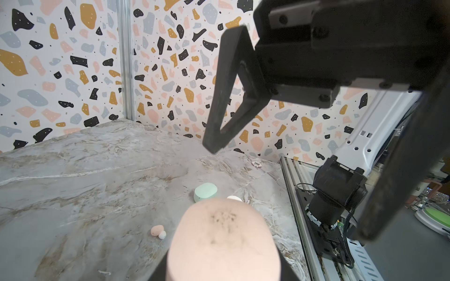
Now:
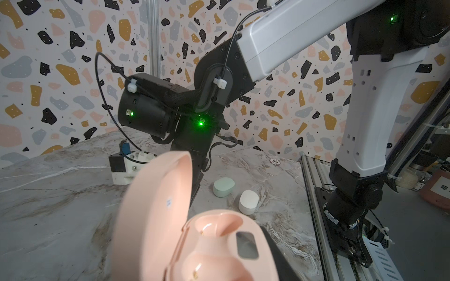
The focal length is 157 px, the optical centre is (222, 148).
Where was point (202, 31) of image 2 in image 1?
[179, 26]
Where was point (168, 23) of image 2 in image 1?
[142, 14]
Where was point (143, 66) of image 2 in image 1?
[111, 59]
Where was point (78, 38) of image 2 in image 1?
[24, 18]
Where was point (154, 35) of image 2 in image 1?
[125, 26]
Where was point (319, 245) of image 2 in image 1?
[304, 250]
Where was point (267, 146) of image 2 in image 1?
[248, 148]
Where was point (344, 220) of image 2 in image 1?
[326, 221]
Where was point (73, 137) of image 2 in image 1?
[18, 139]
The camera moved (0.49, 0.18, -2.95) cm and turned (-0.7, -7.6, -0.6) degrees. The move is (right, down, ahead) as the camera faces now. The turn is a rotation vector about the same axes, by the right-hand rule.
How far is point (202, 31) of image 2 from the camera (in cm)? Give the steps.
Same point in image 1: (179, 26)
Lens distortion: small, but non-square pixels can throw off triangulation
Depth ≈ 63.7 cm
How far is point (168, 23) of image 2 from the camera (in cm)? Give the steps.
Same point in image 1: (142, 14)
Lens distortion: small, but non-square pixels can throw off triangulation
Depth ≈ 66.0 cm
